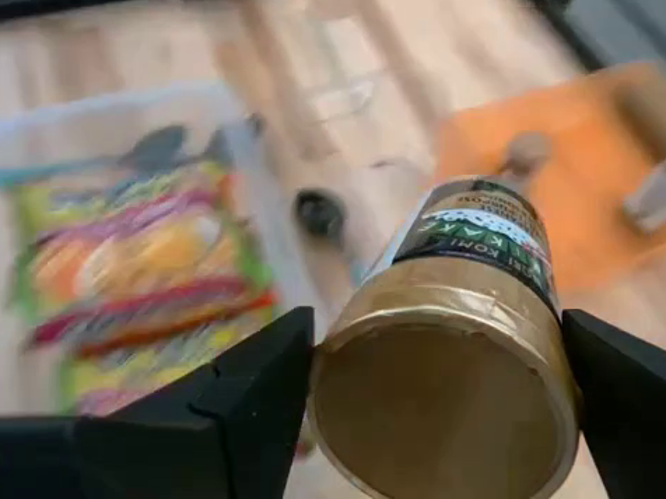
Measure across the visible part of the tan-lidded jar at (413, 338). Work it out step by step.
Physical span ≈ 4.8 cm
Edges: (328, 338), (560, 338)
Span in the image = 560 − 328 = 232 px
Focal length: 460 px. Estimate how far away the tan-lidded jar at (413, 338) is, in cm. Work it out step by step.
Distance from the camera = focal length × physical span / span in the image = 460 × 4.8 / 232 = 9.5 cm
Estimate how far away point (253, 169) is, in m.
0.441
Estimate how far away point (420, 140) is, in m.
0.481
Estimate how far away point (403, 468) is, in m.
0.102
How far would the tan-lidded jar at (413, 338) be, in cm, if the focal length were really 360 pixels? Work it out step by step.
Distance from the camera = focal length × physical span / span in the image = 360 × 4.8 / 232 = 7.4 cm
